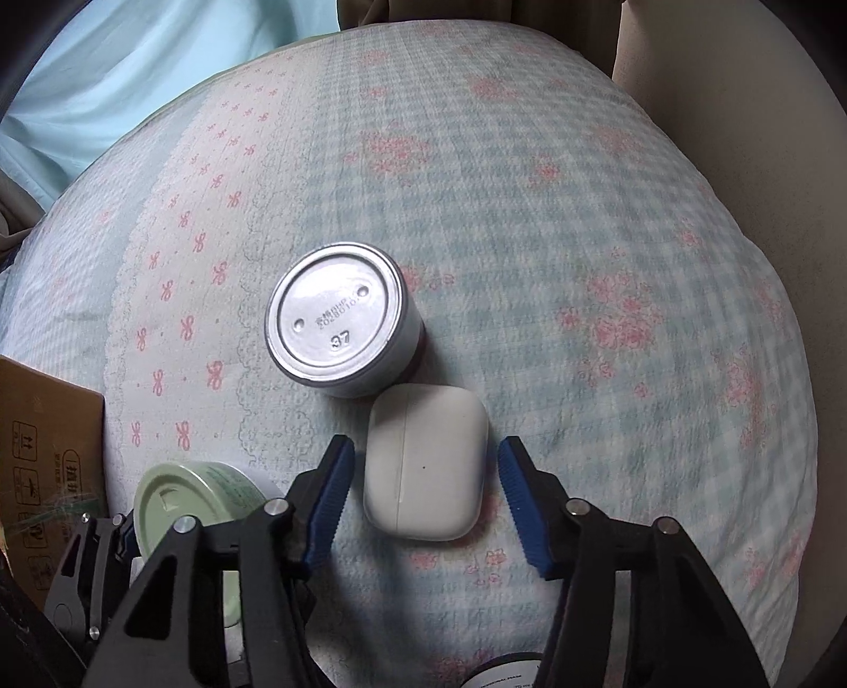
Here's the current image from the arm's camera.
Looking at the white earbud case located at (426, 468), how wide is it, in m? Side to side, the width of the white earbud case located at (426, 468) is about 0.043 meters.
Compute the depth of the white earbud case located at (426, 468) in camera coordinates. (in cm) The range from the camera to the white earbud case located at (426, 468) is 10.7 centimeters.
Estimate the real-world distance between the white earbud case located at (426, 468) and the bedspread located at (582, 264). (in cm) As the crow flies, the white earbud case located at (426, 468) to the bedspread located at (582, 264) is 11.5 centimeters.
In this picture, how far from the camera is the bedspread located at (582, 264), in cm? The estimated depth of the bedspread located at (582, 264) from the camera is 13.6 centimeters.
